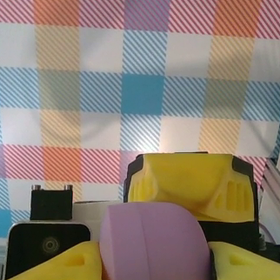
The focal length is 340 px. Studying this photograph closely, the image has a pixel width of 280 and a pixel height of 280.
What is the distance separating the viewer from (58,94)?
72.2cm

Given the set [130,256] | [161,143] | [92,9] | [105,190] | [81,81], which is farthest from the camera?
[105,190]

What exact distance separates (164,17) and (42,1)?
0.235 meters

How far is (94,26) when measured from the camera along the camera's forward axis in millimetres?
667

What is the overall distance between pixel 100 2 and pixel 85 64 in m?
0.125

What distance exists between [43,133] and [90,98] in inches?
5.27

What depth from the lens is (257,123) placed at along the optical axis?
738mm

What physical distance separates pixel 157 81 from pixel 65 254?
0.643 m

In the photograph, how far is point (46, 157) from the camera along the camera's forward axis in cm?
78.1

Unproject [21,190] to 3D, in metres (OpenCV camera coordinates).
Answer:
(-0.279, 0.120, 0.815)

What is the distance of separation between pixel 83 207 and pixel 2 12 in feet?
1.938

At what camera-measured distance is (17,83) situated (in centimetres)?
71.4

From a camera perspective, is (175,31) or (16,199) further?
(16,199)

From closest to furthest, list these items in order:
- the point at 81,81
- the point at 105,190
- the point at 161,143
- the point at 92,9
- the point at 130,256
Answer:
1. the point at 130,256
2. the point at 92,9
3. the point at 81,81
4. the point at 161,143
5. the point at 105,190

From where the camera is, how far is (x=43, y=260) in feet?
0.559

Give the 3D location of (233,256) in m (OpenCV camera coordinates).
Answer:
(0.022, 0.028, 0.081)

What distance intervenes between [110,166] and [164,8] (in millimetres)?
358

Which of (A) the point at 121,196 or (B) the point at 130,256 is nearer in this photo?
(B) the point at 130,256

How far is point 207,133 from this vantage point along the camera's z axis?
750 mm

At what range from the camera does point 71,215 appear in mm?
189

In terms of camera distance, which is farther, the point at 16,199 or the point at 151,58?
the point at 16,199

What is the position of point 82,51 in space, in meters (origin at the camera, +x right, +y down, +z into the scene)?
(-0.116, -0.177, 0.686)

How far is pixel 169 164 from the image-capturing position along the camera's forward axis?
129mm
